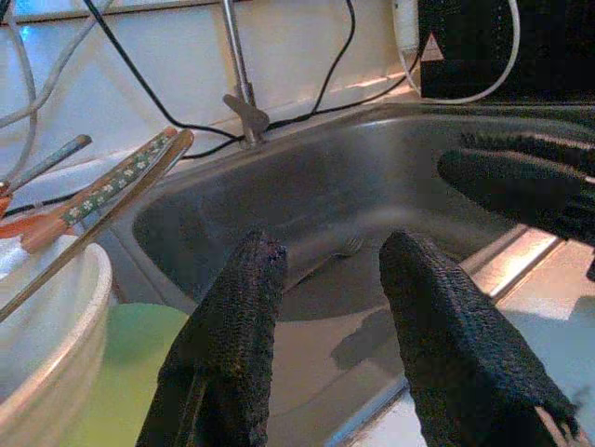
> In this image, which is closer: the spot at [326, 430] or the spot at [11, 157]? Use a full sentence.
Between the spot at [326, 430] and the spot at [11, 157], the one closer to the camera is the spot at [326, 430].
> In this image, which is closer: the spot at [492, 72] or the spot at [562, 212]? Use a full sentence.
Between the spot at [492, 72] and the spot at [562, 212], the one closer to the camera is the spot at [562, 212].
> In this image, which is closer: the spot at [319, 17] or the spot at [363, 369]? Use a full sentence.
Between the spot at [319, 17] and the spot at [363, 369], the one closer to the camera is the spot at [363, 369].
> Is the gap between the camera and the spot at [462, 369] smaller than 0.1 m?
yep
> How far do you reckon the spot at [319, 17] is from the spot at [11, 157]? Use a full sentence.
The actual distance between the spot at [319, 17] and the spot at [11, 157] is close to 0.496 m.
